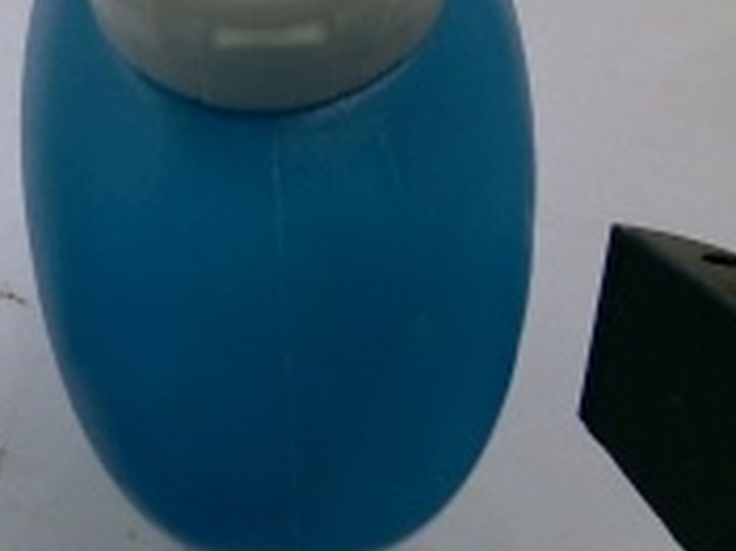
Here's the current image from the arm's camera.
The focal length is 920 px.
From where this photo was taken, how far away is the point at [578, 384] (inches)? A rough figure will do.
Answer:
10 inches
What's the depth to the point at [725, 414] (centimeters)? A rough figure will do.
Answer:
9 centimeters
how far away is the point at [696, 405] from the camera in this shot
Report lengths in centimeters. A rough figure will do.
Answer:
10 centimeters
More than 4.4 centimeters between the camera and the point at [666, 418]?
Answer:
Yes
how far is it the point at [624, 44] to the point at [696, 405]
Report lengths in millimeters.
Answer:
222 millimeters
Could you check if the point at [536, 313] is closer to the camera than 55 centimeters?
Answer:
Yes
